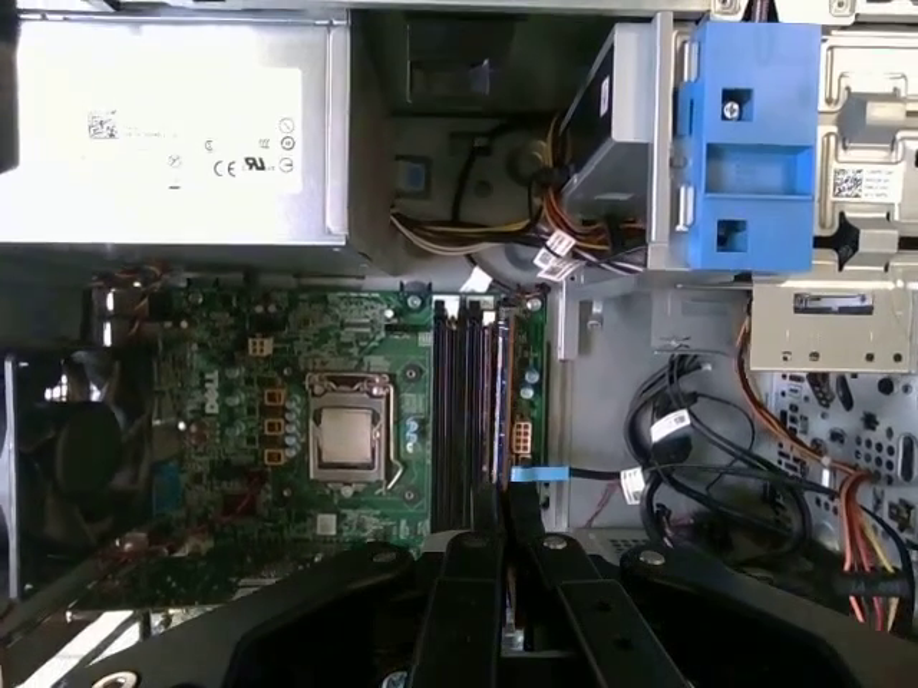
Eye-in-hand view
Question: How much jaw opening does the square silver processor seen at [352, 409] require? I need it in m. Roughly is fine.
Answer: 0.05 m.

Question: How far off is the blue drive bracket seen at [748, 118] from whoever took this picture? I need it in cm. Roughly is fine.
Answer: 19 cm.

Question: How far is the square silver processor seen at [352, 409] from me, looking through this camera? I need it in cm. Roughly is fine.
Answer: 34 cm.

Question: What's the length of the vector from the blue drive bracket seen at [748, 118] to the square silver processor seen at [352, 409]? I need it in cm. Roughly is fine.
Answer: 25 cm.

